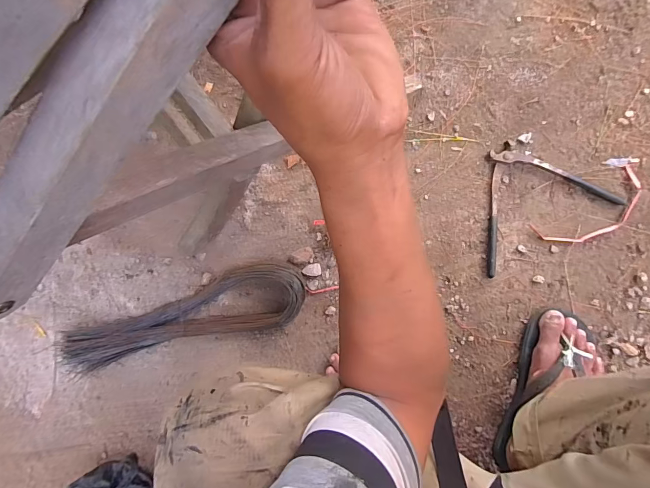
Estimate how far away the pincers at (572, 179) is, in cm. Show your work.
Opposite edges: (489, 207), (628, 207)
Real size ≈ 22.7 cm
Size in pixels = 628 - 489 = 139 px
Focal length ≈ 360 px
Depth = focal length · real size / size in pixels = 360 · 22.7 / 139 = 58.8 cm
